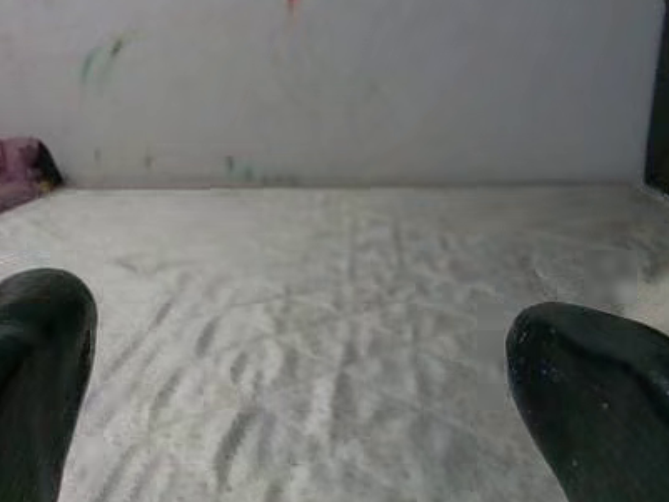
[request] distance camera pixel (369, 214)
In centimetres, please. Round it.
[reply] Roughly 122 cm from the viewpoint.
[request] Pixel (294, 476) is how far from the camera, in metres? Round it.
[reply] Estimated at 0.47 m.
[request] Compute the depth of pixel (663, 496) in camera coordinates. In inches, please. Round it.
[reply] Somewhere near 3 in.
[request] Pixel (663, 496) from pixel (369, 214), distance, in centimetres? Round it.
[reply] Estimated: 115 cm.
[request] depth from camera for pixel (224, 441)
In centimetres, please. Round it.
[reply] Maybe 51 cm.
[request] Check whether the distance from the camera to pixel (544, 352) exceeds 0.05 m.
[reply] Yes
